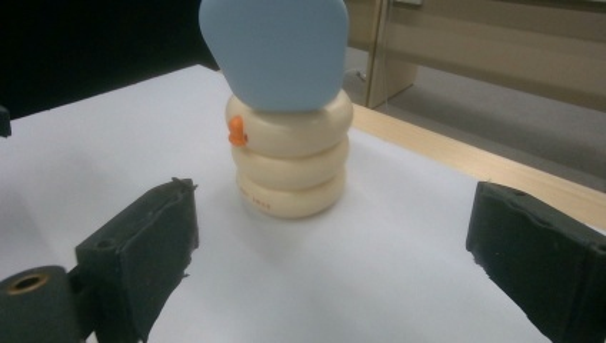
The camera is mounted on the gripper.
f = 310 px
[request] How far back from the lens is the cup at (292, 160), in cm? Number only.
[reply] 23.7
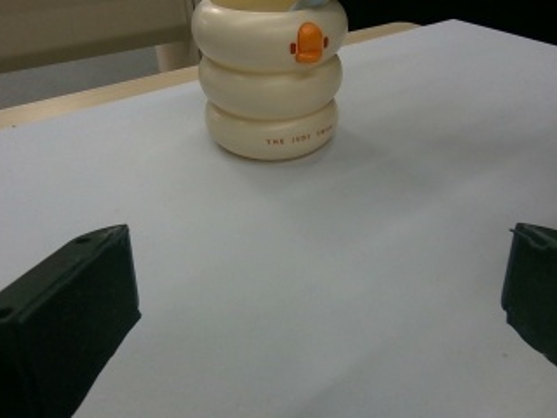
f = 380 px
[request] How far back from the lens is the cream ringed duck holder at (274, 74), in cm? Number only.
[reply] 23.9
